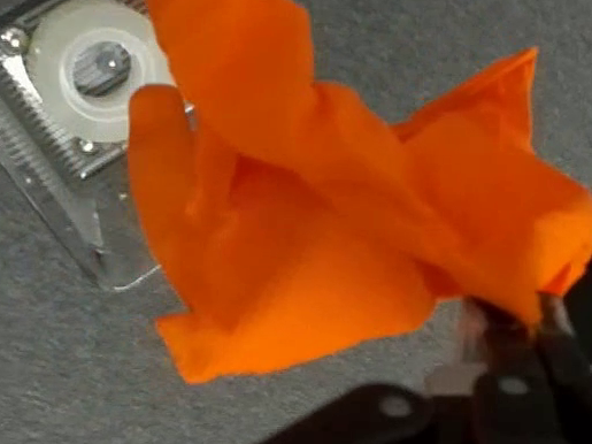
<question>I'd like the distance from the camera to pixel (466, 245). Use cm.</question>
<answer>Somewhere near 15.3 cm.</answer>
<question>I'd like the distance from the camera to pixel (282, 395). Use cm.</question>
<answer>Somewhere near 45.6 cm.</answer>
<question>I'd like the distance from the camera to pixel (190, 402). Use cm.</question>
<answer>Somewhere near 43.3 cm.</answer>
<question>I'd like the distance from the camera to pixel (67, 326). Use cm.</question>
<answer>Somewhere near 39.0 cm.</answer>
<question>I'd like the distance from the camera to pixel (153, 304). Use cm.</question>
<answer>Somewhere near 40.2 cm.</answer>
